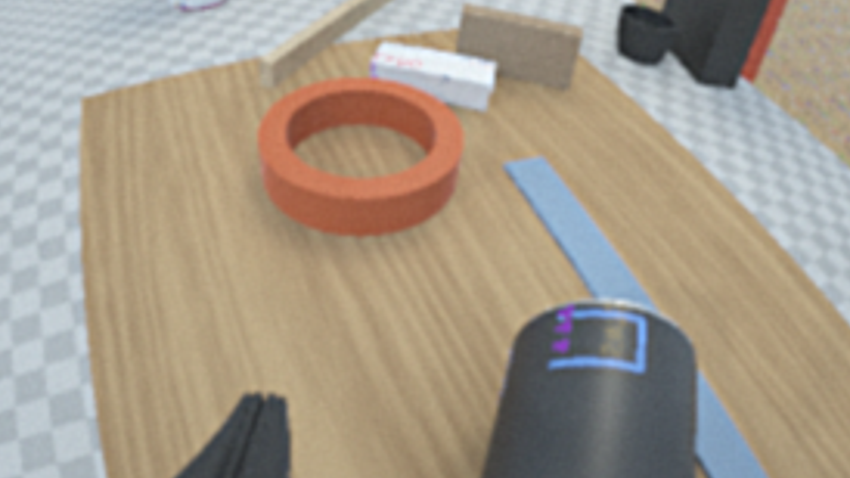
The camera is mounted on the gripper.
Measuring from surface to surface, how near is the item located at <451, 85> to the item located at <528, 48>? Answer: 2.0 cm.
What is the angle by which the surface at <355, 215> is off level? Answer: 90 degrees.
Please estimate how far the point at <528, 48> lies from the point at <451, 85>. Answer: 6.5 cm.
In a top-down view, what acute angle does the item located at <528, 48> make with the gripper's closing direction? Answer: 11 degrees.
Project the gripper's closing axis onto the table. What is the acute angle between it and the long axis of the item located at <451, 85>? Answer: 12 degrees.
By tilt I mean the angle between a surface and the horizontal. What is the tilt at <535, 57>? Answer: 90 degrees.
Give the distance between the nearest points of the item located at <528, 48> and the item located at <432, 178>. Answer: 7.4 cm.
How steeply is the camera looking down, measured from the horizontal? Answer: 45 degrees.
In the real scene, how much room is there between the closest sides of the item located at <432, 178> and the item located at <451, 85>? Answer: 2.4 cm.
